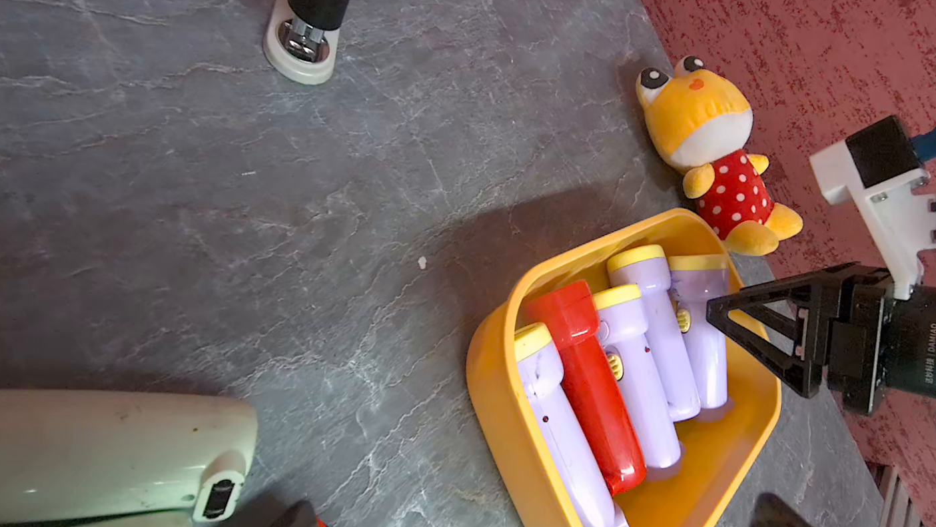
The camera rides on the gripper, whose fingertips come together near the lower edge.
[request] How much reach is still needed along the approach axis to get level with the orange storage box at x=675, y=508? Roughly is fine. Write numbers in words.
[reply] Twelve centimetres.
[request] In gripper-forward terms, how far away is the red flashlight at x=563, y=308 from the tips? Roughly is fine. Write numbers in words.
[reply] Seventeen centimetres.
[request] Please report the left/right offset of the red flashlight at x=563, y=308 from the gripper. Roughly is fine. Write numbers in words.
[reply] Right two centimetres.
